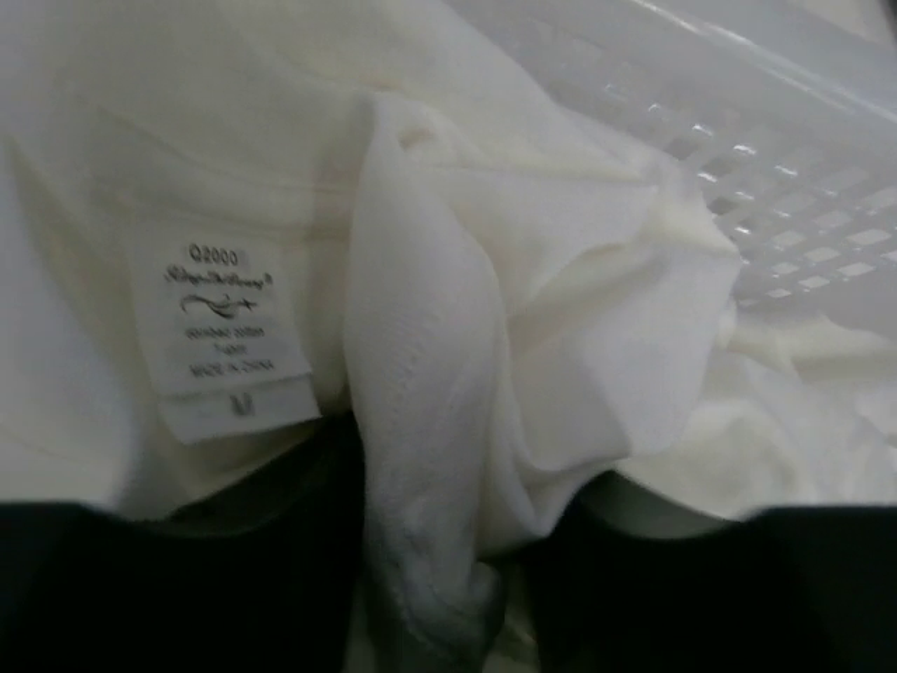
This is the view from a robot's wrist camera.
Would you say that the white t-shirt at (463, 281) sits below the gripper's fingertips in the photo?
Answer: no
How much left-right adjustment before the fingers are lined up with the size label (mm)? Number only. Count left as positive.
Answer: 38
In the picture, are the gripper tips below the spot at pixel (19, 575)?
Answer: no
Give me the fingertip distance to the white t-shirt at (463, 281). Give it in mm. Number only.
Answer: 68
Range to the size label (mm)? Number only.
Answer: 101
